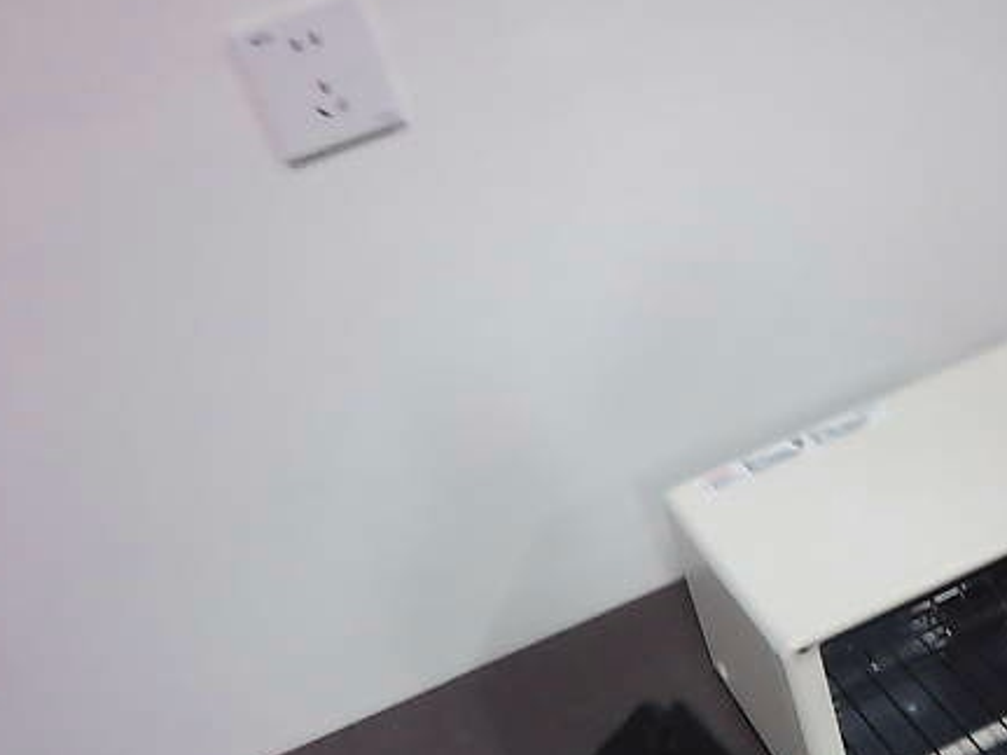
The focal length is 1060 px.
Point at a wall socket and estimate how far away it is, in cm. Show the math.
Pixel: (311, 68)
Edges: (256, 104), (379, 55)
Size in pixels = sqrt((379 - 256)**2 + (104 - 55)**2) = 132 px
Real size ~ 8.9 cm
Distance from the camera = focal length * real size / size in pixels = 1060 * 8.9 / 132 = 71.5 cm
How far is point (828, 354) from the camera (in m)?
0.956
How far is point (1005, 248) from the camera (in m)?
0.967
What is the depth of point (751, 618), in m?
0.633
